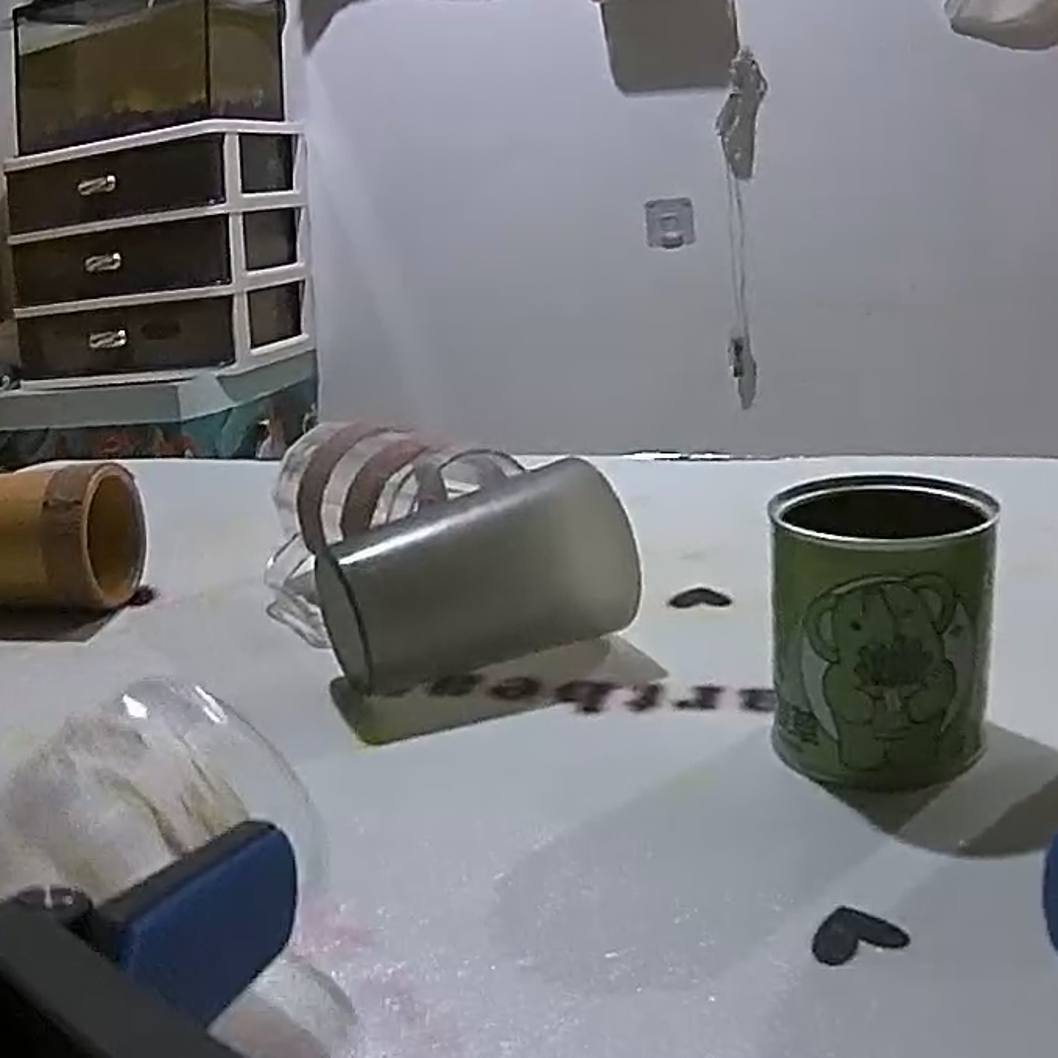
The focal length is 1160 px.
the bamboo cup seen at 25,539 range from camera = 49 centimetres
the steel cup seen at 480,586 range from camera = 42 centimetres
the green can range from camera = 34 centimetres
